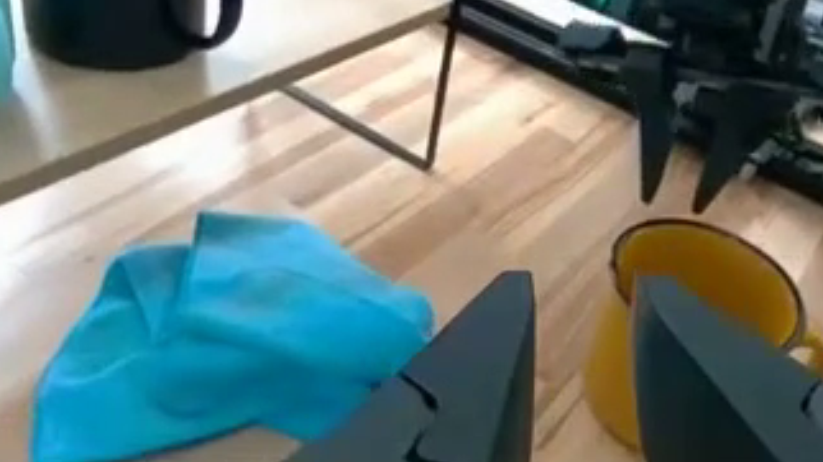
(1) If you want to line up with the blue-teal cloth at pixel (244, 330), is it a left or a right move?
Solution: Left.
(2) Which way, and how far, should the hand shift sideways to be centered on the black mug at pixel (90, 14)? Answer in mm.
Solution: Left 216 mm.
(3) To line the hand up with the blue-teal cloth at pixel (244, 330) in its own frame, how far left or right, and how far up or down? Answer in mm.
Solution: Left 153 mm and down 167 mm.
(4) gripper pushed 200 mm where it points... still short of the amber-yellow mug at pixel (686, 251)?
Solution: Yep.
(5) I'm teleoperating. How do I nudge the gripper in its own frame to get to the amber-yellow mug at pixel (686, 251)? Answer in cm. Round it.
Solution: Right 9 cm, down 16 cm and forward 36 cm.
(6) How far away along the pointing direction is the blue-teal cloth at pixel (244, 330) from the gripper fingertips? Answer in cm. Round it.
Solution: 27 cm.
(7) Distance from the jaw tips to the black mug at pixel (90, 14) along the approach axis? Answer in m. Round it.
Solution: 0.30 m.
